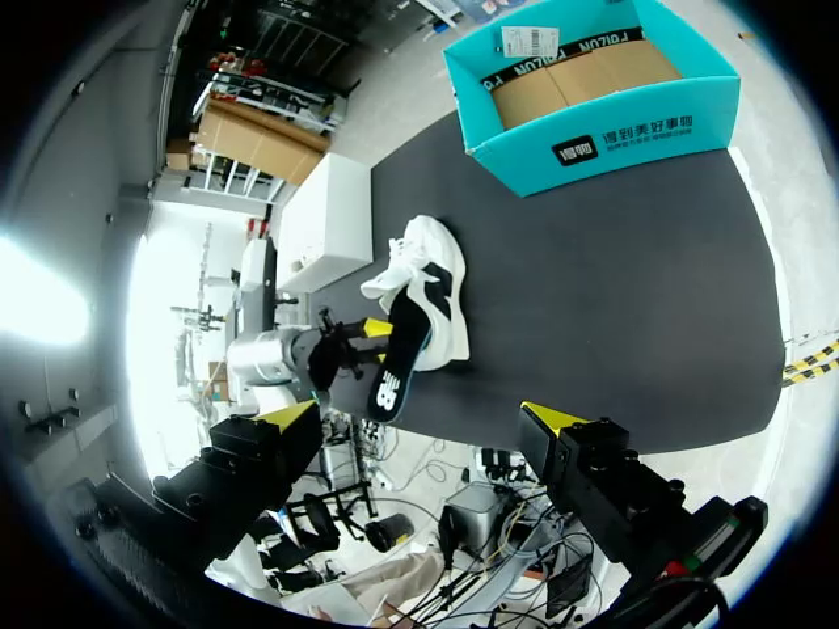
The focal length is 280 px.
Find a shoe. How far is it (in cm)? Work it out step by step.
Position in the image: (426, 265)
Edge pixels: (391, 240), (469, 357)
Size in pixels = √((469 − 391)² + (357 − 240)²) = 141 px
Real size ≈ 25.4 cm
Distance = focal length × real size ÷ size in pixels = 280 × 25.4 ÷ 141 = 50.4 cm
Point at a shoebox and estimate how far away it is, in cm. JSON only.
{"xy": [595, 121], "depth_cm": 21.3}
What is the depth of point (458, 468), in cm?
136.1
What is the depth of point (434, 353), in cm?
42.9
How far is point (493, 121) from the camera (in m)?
0.390
